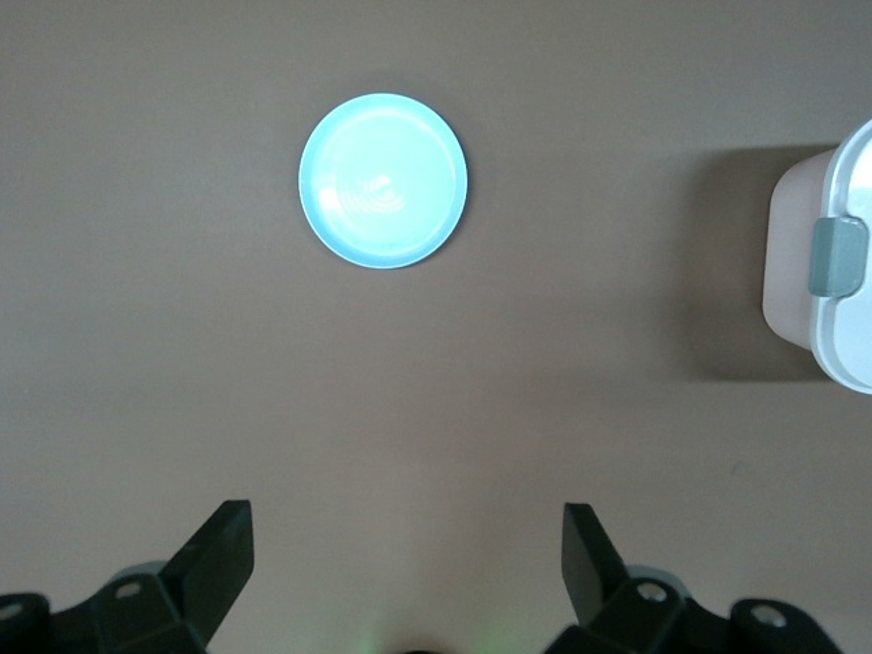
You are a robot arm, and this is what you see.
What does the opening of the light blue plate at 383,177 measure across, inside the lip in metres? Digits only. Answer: 0.168
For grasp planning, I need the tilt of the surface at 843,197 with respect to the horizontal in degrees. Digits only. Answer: 20
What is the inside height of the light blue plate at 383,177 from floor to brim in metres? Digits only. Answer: 0.010
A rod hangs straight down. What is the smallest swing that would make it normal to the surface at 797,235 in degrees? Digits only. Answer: 81
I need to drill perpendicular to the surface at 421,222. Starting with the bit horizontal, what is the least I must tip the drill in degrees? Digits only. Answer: 87
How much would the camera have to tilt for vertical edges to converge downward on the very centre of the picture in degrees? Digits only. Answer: 10
